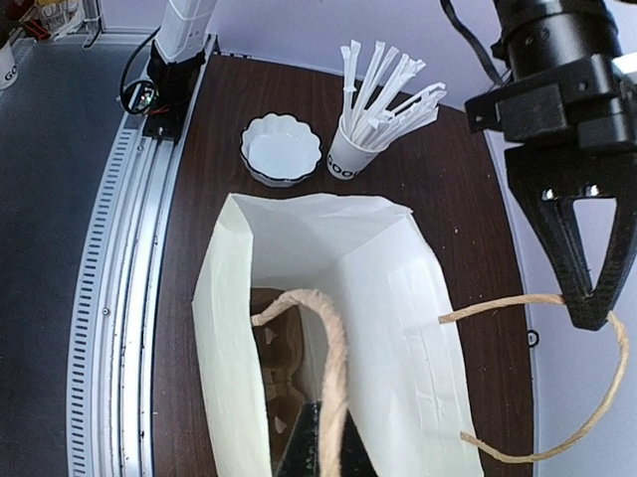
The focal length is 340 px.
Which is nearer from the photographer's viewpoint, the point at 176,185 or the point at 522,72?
the point at 522,72

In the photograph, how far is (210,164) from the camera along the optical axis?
533 mm

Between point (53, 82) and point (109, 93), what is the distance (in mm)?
153

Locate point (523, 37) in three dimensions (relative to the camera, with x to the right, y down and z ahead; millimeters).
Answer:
(86, -85, 110)

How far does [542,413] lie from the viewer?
550mm

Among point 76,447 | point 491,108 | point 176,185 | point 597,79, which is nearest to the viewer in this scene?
point 597,79

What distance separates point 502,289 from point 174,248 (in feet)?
2.023

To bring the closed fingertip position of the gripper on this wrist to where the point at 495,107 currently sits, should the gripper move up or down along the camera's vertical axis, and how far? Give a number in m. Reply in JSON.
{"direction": "up", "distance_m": 0.103}

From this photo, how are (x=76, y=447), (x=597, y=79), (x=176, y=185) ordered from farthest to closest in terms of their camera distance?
(x=176, y=185)
(x=76, y=447)
(x=597, y=79)

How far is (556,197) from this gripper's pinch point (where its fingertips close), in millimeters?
123

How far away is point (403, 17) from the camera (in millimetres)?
614

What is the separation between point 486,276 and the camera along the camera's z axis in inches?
24.60

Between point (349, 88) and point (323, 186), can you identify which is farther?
point (323, 186)

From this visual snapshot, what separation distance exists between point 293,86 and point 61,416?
0.717 meters

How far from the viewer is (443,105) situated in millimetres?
787

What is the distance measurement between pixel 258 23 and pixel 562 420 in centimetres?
106.5

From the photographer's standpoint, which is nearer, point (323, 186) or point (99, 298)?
point (99, 298)

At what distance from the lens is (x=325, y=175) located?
0.593m

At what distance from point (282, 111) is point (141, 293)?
415 mm

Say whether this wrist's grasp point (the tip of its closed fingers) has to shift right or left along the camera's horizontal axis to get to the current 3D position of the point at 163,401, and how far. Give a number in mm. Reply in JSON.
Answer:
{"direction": "left", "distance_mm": 217}

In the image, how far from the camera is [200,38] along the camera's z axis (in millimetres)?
400

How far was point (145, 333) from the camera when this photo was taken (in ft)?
1.343

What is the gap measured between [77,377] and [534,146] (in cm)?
53.9

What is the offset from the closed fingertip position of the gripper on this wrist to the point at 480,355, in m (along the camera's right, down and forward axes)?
(0.289, 0.167, 0.463)

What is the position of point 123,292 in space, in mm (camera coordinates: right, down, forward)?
(-283, 80, 417)

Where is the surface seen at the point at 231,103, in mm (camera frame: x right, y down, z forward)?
(-174, -251, 592)

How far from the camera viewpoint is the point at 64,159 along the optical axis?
0.450 metres
